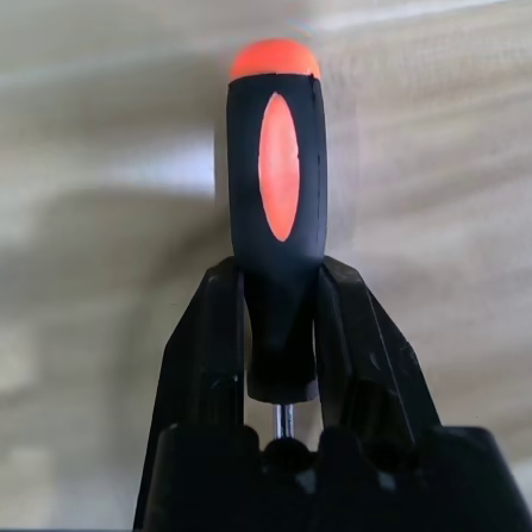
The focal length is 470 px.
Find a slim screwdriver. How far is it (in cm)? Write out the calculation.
Pixel: (276, 187)
Opposite edges: (272, 39), (287, 404)
Span in pixels = √((287 - 272)² + (404 - 39)²) = 365 px
Actual span ≈ 8.5 cm
Depth = focal length × actual span / span in pixels = 470 × 8.5 / 365 = 10.9 cm
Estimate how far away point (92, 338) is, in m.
0.119
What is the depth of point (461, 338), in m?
0.134
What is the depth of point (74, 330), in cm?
11.9
